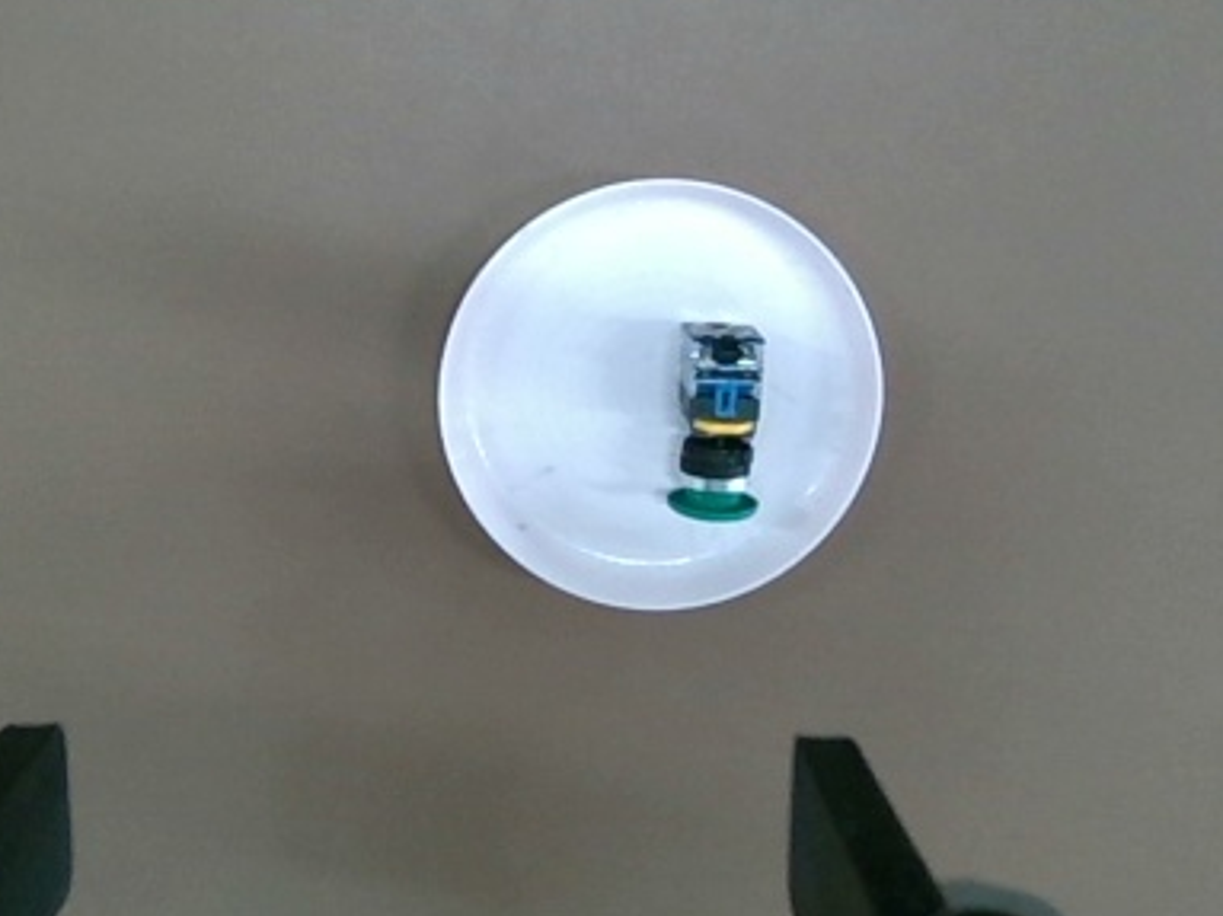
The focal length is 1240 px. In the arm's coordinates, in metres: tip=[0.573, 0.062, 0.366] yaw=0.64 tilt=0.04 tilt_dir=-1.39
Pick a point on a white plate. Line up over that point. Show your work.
White plate: pixel (560, 355)
Spot straight below the gripper: (501, 328)
Offset right in the picture ≈ 0.025 m
Offset up in the picture ≈ -0.014 m
Picture right, in the arm's axes = (cos(yaw), sin(yaw)) = (cos(0.64), sin(0.64)) = (0.802, 0.597)
Picture up, in the arm's axes = (-sin(yaw), cos(yaw)) = (-0.597, 0.802)
Move = offset right × picture right + offset up × picture up = 0.025 × (0.802, 0.597) + (-0.014) × (-0.597, 0.802) = (0.028, 0.004) m
Goal = tip + move = (0.573, 0.062) + (0.028, 0.004) = (0.601, 0.066) m
Length of the move = √(0.028² + 0.004²) = 0.028 m
Lined up to begin with (within 0.02 m)? 0.028 ≥ 0.02, so no
